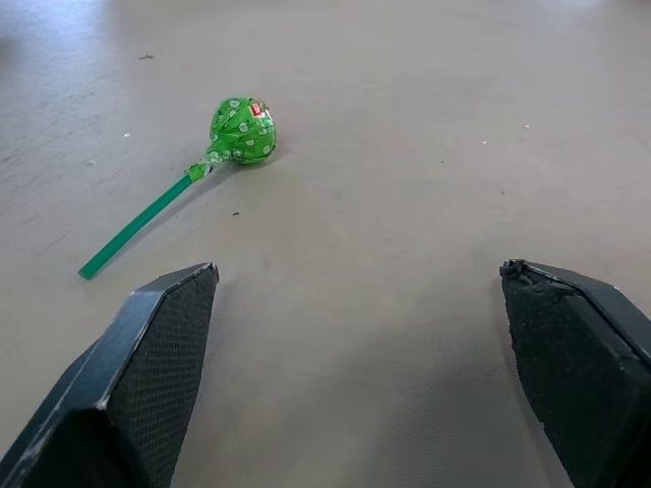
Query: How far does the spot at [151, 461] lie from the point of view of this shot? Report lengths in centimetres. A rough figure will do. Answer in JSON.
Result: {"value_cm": 7}
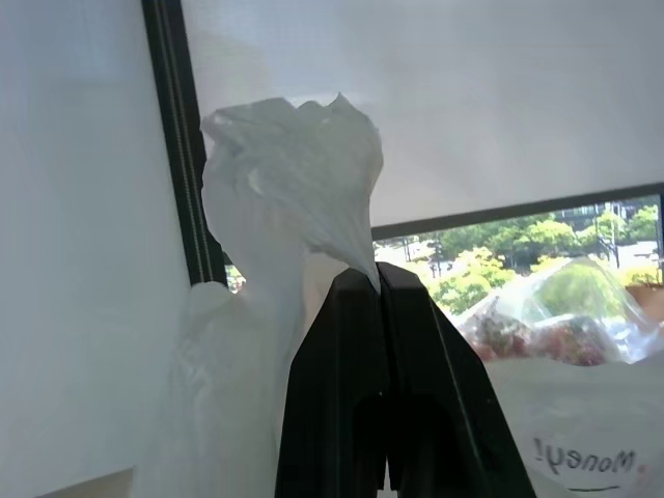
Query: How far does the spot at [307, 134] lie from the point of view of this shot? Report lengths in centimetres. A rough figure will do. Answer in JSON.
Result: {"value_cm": 13}
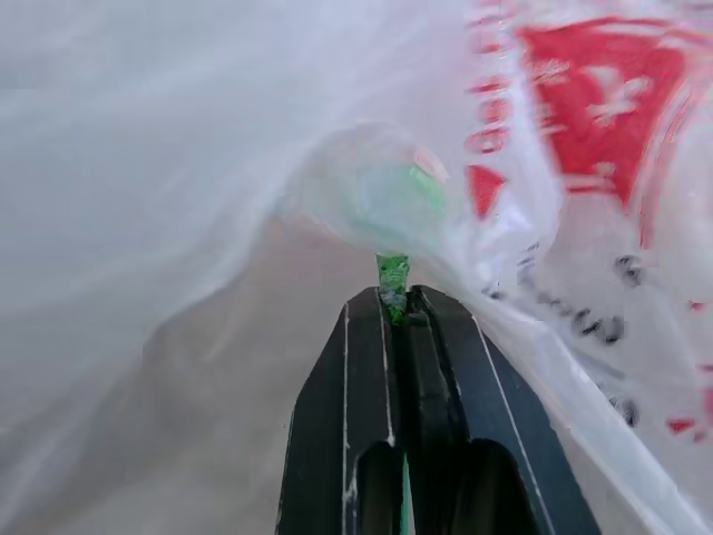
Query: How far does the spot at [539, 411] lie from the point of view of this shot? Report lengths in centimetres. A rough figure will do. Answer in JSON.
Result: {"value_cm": 6}
